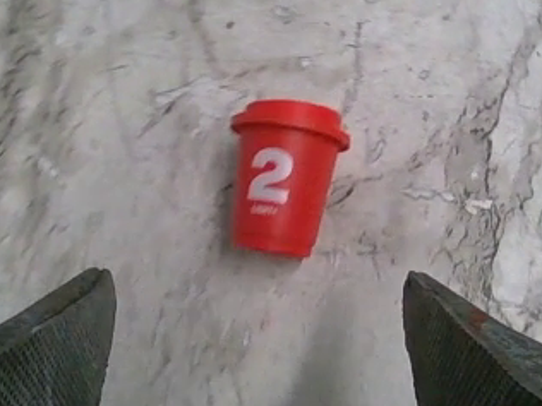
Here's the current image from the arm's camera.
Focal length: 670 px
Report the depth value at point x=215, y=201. 8.8 inches
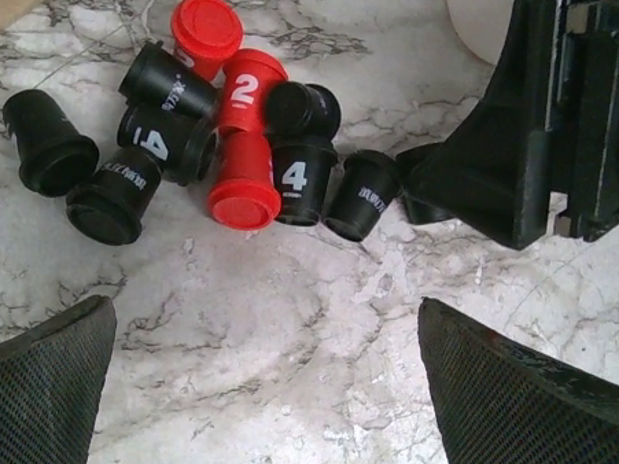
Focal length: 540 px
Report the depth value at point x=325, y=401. 10.6 inches
